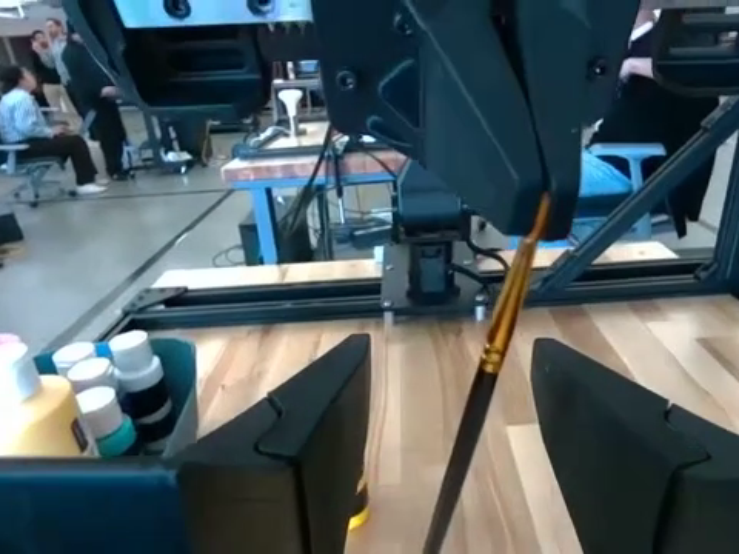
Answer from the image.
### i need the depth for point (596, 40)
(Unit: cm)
10.9 cm, roughly.

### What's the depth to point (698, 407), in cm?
That's 39.7 cm.

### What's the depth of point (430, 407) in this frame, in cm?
Its depth is about 44.0 cm.

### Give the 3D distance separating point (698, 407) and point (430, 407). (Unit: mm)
Approximately 228 mm.

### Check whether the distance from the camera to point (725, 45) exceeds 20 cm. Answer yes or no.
No

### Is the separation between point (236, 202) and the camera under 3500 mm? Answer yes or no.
No

